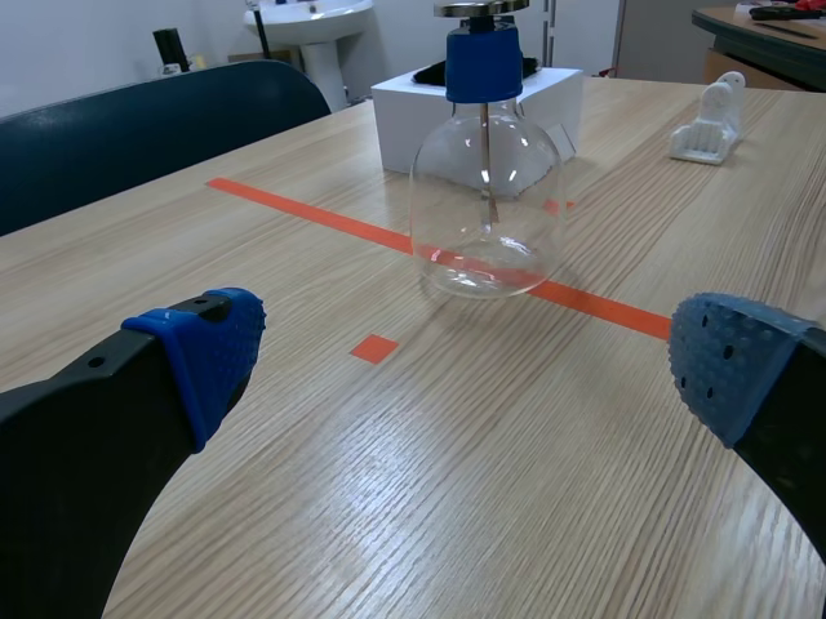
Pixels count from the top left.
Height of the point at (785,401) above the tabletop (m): 0.12
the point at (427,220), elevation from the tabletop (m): 0.06
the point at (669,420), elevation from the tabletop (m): 0.00
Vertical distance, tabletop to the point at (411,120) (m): 0.05
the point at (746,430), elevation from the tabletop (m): 0.11
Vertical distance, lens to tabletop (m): 0.18
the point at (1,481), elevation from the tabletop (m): 0.13
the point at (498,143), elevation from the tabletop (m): 0.09
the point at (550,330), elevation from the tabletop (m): 0.00
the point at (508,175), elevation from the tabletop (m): 0.08
